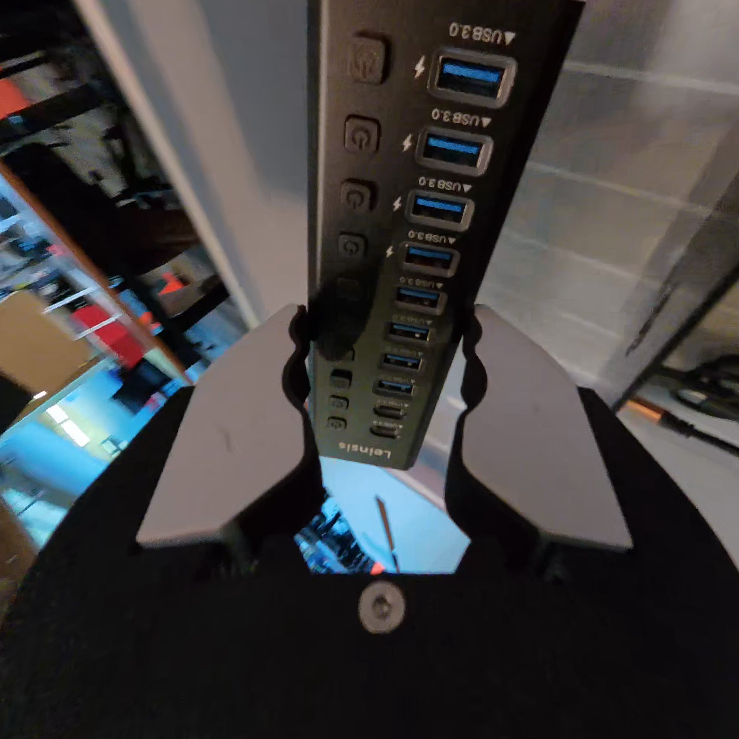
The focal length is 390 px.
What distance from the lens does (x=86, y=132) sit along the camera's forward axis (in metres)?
2.242

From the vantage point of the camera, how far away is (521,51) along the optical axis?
0.226 ft

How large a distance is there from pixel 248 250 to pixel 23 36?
1.508 metres

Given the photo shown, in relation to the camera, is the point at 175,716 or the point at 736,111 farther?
the point at 736,111

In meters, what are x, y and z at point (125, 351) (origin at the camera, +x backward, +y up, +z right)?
(-1.864, 0.100, -1.130)

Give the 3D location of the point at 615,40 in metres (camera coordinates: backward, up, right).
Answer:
(-0.105, 0.099, 0.074)

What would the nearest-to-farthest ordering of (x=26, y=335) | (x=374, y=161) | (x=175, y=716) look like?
1. (x=175, y=716)
2. (x=374, y=161)
3. (x=26, y=335)

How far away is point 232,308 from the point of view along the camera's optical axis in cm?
301.7

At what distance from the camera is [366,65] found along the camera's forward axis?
74 millimetres

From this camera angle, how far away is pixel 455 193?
0.294ft

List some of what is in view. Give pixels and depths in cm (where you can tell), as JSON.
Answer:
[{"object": "clear plastic bin", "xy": [648, 129]}, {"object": "dark divider", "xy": [723, 279], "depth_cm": 13.3}, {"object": "long black USB hub", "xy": [423, 178], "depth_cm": 8.8}]

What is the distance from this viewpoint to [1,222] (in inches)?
47.25

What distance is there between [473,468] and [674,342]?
5.70 inches

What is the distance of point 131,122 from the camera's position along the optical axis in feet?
5.969

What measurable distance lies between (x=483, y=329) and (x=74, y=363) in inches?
70.58

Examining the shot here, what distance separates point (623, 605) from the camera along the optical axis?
0.054 metres

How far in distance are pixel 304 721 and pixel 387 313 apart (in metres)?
0.092

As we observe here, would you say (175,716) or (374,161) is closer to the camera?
(175,716)
